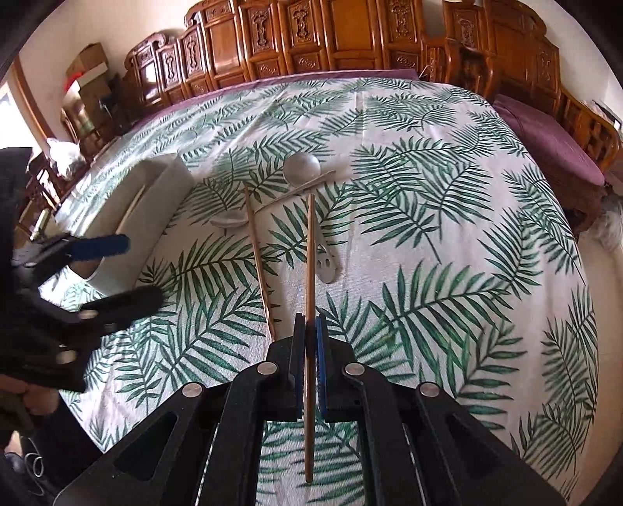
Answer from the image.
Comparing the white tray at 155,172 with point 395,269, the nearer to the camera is point 395,269.
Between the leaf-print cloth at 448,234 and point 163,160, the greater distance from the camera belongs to point 163,160.
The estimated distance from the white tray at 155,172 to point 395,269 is 14.7 inches.
